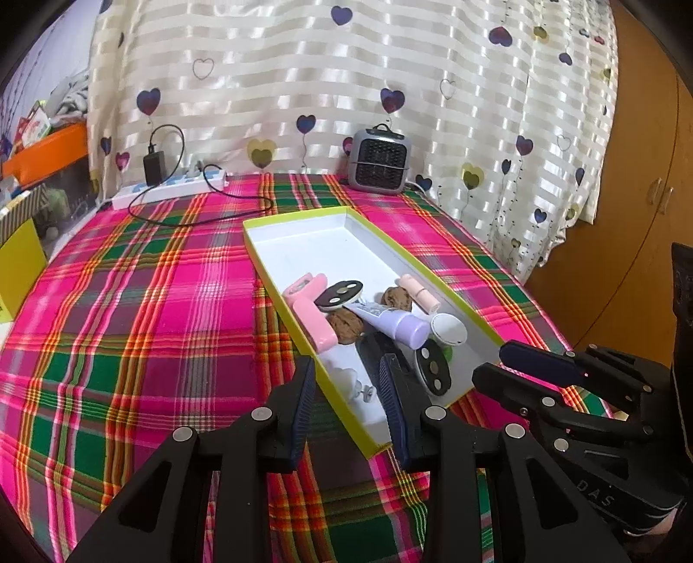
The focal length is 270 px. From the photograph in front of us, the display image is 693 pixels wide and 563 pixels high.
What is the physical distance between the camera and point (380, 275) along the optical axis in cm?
30.4

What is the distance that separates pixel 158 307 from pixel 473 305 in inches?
13.52

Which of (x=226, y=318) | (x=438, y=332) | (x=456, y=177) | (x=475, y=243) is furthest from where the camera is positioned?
(x=456, y=177)

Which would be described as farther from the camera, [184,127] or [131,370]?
[184,127]

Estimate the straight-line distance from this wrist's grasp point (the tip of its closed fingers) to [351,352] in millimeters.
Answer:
86

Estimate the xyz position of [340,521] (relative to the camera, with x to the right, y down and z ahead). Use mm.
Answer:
(-3, 136, 119)

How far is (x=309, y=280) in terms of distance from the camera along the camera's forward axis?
0.245 m

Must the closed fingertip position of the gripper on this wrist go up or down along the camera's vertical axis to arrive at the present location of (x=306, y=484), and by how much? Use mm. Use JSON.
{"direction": "down", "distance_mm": 83}

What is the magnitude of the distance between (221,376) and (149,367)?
0.068m

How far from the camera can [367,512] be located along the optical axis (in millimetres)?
125

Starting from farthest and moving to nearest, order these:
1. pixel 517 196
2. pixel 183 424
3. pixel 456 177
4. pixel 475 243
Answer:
1. pixel 517 196
2. pixel 456 177
3. pixel 475 243
4. pixel 183 424

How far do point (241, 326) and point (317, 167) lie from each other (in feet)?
1.560

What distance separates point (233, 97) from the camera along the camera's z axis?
1.314 ft

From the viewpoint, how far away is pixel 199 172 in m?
0.444

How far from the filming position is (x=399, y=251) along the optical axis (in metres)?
0.297

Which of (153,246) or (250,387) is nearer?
(250,387)

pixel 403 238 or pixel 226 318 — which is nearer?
pixel 226 318

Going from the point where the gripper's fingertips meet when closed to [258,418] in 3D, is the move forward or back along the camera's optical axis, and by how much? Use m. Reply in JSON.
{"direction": "back", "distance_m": 0.055}

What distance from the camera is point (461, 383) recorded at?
20.5cm

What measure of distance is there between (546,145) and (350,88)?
60.4 cm

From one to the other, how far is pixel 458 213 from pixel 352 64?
1.584ft

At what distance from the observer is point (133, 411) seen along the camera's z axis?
0.140 m

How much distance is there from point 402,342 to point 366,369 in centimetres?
3.9

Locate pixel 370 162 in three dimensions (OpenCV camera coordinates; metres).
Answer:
(0.047, -0.260, 0.476)

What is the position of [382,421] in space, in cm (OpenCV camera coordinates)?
(2.6, 9.0, 17.5)

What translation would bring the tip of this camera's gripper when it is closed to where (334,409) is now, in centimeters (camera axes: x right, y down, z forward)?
(-0.8, 4.4, 4.3)

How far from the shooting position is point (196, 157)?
1.510 feet
